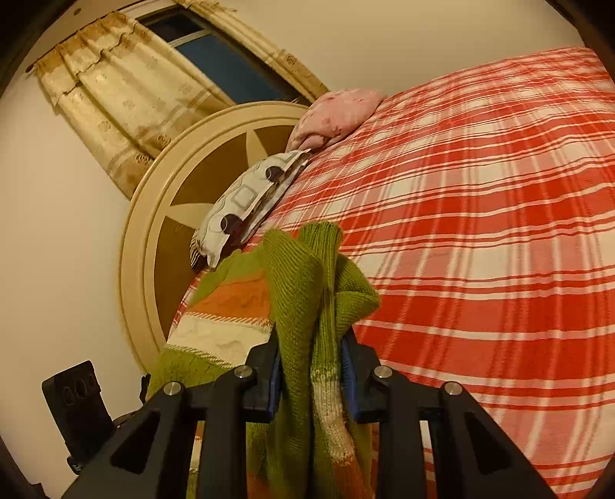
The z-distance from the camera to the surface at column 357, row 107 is 96.9 cm.
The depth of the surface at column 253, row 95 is 133.5 cm.
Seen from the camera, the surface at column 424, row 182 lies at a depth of 34.9 cm.
